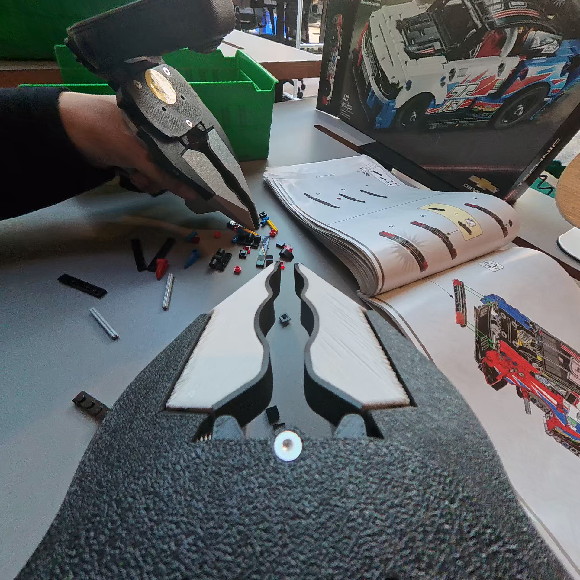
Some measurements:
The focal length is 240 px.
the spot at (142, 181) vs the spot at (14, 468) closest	the spot at (14, 468)
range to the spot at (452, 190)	38.2 cm
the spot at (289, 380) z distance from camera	18.4 cm
